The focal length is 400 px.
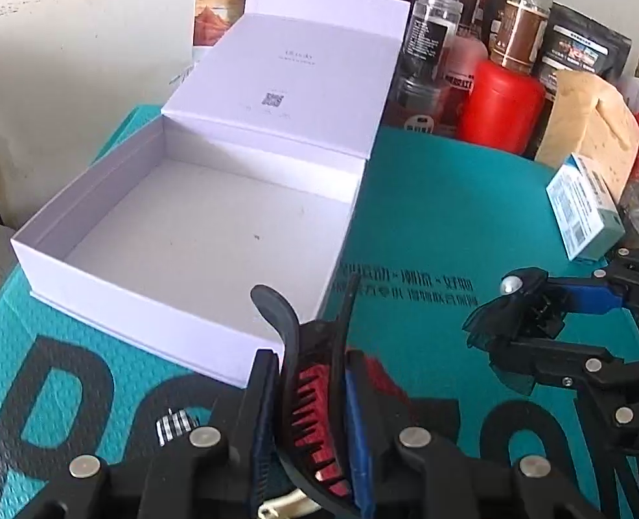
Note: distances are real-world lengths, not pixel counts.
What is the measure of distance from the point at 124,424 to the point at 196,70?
38.5 centimetres

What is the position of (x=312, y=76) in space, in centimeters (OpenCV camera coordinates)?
(-0.6, -20.2, 41.6)

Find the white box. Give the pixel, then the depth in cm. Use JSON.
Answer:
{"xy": [212, 230], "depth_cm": 35.2}

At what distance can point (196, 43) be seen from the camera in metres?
0.533

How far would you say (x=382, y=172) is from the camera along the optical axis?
441 mm

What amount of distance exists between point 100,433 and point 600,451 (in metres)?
0.262

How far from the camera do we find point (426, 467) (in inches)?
2.97

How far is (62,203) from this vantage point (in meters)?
0.285

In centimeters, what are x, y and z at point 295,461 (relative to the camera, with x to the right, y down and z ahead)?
(-0.6, 5.7, 10.4)

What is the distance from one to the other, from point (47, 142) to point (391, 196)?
67.9 cm

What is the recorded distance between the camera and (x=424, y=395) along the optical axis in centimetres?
26.5

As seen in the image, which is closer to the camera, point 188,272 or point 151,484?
point 151,484

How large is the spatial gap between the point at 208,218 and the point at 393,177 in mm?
206

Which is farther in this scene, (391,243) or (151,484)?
(391,243)

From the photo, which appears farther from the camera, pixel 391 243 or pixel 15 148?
pixel 15 148

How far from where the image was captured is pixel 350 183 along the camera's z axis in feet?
1.287

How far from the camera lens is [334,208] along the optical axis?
15.79 inches

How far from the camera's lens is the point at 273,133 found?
38.1 cm

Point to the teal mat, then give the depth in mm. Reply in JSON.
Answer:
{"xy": [445, 224], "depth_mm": 403}
